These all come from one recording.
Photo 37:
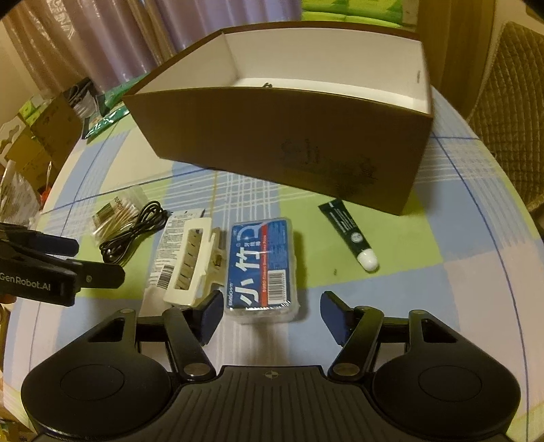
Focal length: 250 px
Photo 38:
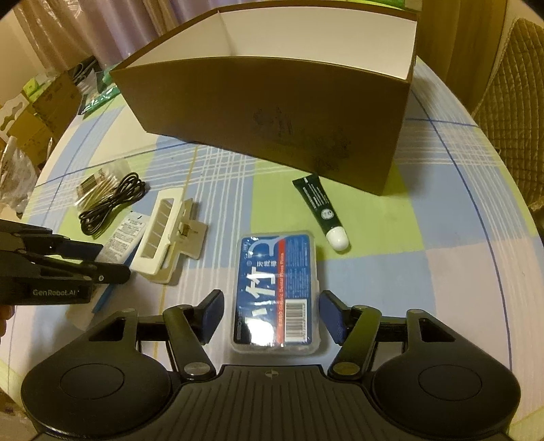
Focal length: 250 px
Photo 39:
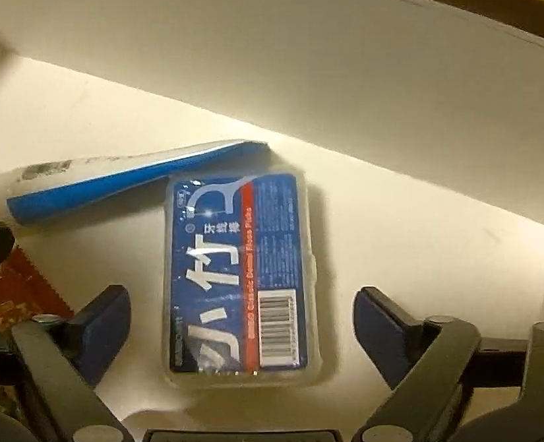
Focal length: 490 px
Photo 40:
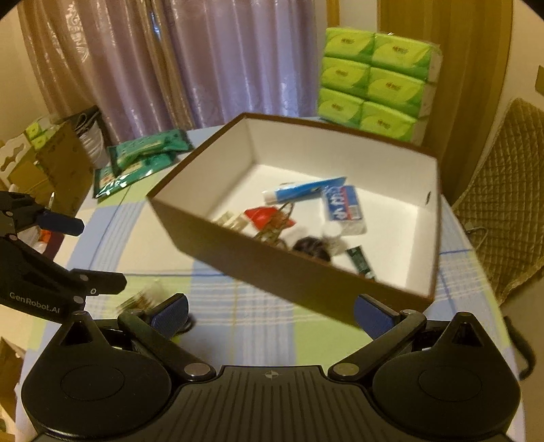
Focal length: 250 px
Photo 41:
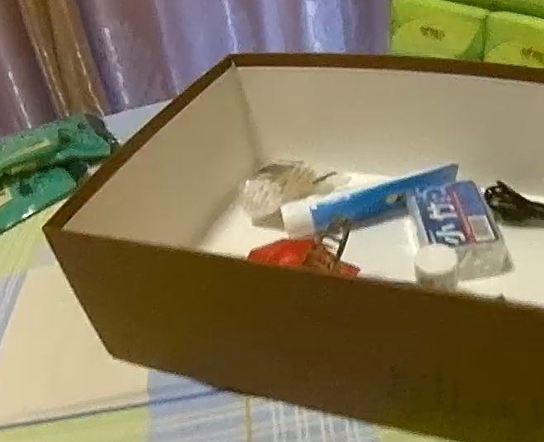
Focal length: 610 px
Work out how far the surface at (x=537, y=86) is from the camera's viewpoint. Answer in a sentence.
I'd estimate 41.3 cm.
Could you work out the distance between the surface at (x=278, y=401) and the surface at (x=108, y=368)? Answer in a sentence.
I'd say 13.5 cm.
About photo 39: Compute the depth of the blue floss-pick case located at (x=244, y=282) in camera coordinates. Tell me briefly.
Roughly 17.4 cm.
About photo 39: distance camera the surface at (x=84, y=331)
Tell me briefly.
Around 10.4 cm.
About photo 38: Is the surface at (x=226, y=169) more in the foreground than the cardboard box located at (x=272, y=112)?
no
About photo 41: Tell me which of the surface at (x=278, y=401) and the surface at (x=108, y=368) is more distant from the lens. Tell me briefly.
The surface at (x=108, y=368).
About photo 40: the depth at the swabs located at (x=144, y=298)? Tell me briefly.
31.2 cm from the camera.
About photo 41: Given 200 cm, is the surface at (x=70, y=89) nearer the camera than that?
yes
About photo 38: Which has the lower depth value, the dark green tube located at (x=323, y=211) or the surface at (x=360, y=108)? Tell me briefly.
Looks like the surface at (x=360, y=108).
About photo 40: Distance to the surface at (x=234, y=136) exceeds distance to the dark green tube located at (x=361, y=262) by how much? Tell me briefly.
Roughly 9.3 cm.
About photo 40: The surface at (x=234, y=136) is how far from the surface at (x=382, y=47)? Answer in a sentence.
My estimate is 36.2 cm.
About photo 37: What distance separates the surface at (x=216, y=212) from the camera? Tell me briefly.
Looks like 27.2 cm.
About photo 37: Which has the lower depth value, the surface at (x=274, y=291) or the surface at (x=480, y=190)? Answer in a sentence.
The surface at (x=274, y=291) is closer.
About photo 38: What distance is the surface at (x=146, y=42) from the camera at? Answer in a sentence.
That's 102.1 cm.
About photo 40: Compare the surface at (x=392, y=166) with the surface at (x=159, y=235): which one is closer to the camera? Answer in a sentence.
The surface at (x=392, y=166) is in front.
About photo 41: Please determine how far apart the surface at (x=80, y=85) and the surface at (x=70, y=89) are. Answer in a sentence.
They're about 4.5 cm apart.
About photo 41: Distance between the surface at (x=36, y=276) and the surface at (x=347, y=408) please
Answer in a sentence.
They're about 32.9 cm apart.
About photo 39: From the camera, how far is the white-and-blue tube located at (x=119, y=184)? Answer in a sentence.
I'd estimate 19.2 cm.
